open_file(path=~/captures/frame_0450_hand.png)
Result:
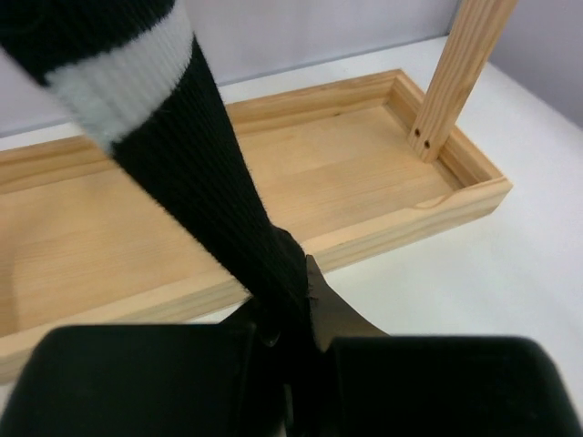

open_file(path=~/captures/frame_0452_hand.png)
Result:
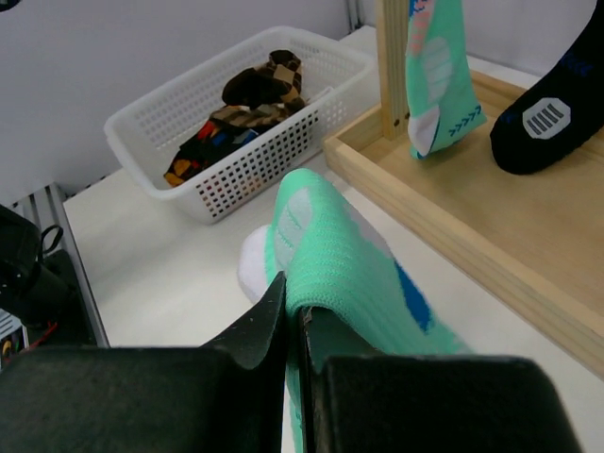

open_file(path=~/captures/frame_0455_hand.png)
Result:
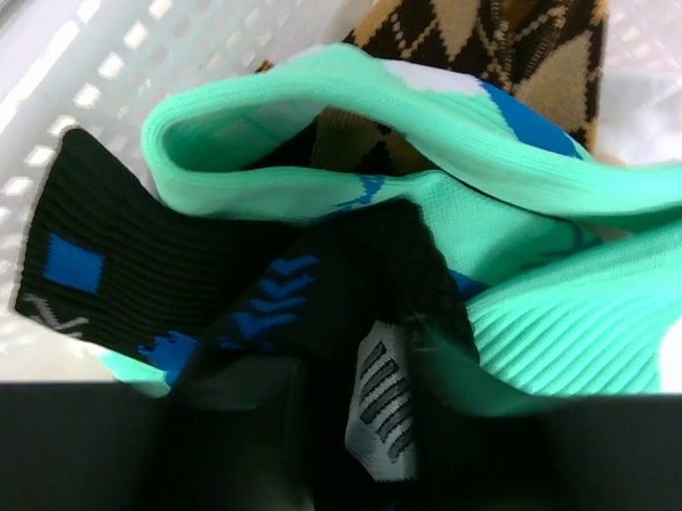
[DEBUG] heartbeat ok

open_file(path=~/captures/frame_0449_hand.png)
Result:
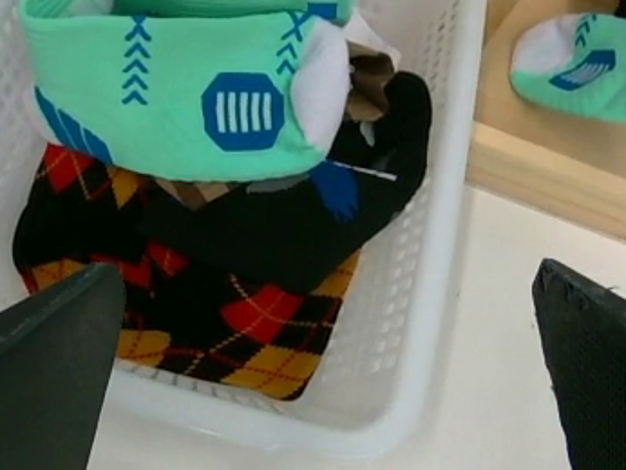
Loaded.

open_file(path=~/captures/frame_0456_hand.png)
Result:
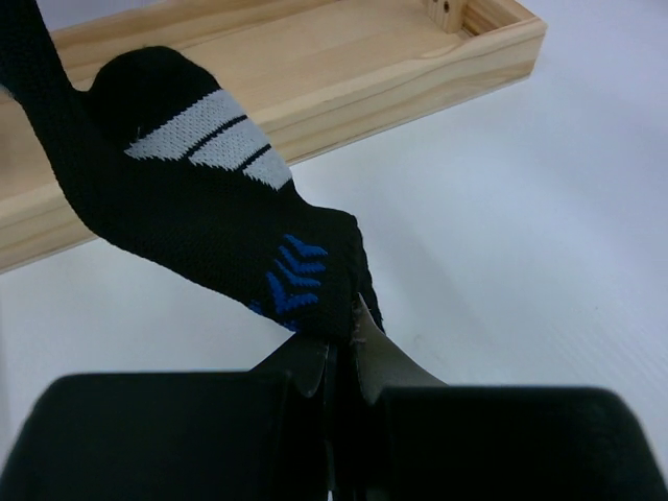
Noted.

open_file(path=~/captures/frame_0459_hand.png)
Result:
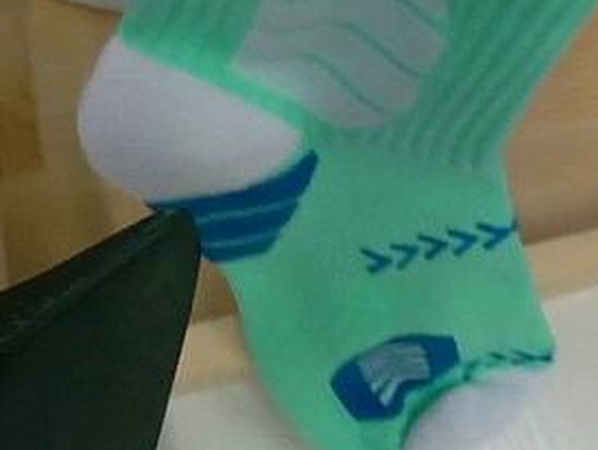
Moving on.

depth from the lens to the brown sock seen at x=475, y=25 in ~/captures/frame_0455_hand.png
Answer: The depth is 15.5 centimeters.
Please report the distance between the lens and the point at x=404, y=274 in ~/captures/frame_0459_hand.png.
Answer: I'd estimate 25.6 centimeters.
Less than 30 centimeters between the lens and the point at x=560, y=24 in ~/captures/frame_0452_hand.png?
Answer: no
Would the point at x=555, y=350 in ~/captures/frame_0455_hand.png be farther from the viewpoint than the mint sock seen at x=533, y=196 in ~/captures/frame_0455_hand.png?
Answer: yes
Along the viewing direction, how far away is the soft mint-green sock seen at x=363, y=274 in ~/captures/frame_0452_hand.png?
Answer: Estimated at 12.0 centimeters.
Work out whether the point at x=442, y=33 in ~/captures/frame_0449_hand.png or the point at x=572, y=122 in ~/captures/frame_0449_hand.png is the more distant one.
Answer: The more distant is the point at x=572, y=122 in ~/captures/frame_0449_hand.png.
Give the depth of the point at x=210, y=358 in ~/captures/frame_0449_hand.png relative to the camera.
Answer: I'd estimate 38.6 centimeters.
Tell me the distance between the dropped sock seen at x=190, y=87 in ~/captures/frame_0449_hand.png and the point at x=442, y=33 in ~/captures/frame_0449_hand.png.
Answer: roughly 17.3 centimeters
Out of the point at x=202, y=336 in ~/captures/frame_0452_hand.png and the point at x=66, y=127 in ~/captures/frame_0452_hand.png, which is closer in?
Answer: The point at x=202, y=336 in ~/captures/frame_0452_hand.png.
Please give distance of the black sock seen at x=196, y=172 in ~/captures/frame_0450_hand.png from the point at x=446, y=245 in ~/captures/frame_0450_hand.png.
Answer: They're about 38.4 centimeters apart.
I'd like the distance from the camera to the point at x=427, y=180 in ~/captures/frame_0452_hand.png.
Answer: 46.9 centimeters from the camera.
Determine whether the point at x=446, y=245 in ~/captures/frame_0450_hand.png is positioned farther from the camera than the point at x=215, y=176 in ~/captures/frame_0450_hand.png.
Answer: yes
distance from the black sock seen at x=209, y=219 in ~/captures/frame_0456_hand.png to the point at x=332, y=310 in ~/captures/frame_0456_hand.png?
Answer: approx 4.1 centimeters
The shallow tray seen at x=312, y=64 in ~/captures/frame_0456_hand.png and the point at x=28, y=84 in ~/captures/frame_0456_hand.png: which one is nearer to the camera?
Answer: The point at x=28, y=84 in ~/captures/frame_0456_hand.png is closer.
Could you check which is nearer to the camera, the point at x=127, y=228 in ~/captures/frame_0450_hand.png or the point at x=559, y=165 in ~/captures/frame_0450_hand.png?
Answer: The point at x=127, y=228 in ~/captures/frame_0450_hand.png is the nearer one.
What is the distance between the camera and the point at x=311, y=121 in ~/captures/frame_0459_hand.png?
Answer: The camera is 19.7 centimeters from the point at x=311, y=121 in ~/captures/frame_0459_hand.png.
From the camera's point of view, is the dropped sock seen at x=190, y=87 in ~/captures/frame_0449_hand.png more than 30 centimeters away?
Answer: yes
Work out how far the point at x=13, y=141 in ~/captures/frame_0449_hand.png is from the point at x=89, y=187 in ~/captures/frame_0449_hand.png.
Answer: Looks like 4.8 centimeters.
